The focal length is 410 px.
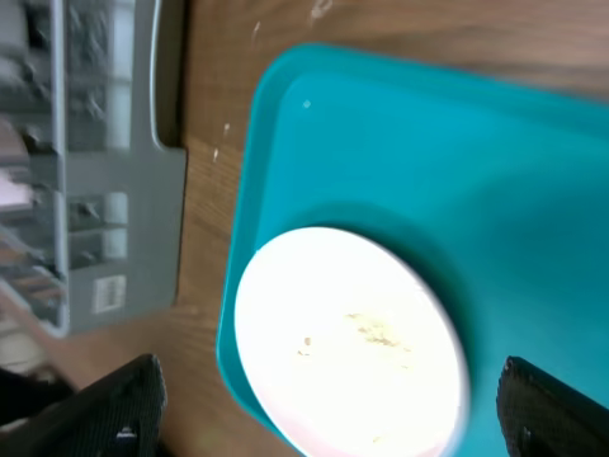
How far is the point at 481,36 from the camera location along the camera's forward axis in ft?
0.72

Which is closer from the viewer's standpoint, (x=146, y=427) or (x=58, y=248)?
(x=146, y=427)

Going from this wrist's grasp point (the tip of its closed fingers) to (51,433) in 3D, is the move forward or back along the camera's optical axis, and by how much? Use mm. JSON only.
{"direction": "back", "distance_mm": 32}

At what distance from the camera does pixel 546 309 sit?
0.22 meters

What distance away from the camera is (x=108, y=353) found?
54.6 cm

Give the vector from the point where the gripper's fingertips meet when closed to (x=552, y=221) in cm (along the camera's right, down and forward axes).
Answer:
(12.7, -3.8, 11.6)

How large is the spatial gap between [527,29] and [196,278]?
0.34 meters

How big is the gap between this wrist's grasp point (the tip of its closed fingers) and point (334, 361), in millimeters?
219

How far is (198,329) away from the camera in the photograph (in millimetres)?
419

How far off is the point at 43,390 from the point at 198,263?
1.475ft

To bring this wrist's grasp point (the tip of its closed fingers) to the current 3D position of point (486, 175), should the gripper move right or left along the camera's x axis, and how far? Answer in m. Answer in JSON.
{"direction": "right", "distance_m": 0.098}

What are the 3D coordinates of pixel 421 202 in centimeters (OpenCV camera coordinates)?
(7.3, -1.6, 25.3)

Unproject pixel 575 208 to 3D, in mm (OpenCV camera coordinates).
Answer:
(140, -10, 203)

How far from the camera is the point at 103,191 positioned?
0.34 meters

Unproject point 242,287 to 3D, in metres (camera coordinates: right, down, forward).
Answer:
(-0.048, 0.047, 0.329)

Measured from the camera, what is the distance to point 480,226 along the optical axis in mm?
234

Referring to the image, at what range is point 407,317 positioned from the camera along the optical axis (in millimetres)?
258

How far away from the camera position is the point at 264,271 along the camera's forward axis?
1.038 ft

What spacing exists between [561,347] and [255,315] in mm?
214

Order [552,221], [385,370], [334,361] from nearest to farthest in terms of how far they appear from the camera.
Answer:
[552,221]
[385,370]
[334,361]

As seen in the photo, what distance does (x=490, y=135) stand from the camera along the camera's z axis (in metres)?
0.22

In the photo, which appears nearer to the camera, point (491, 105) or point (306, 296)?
point (491, 105)

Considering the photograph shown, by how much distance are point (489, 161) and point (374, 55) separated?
0.09 m

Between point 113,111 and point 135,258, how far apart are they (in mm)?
130

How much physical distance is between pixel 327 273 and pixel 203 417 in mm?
258

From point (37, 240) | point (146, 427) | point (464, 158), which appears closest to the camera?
point (146, 427)

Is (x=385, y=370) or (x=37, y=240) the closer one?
(x=385, y=370)
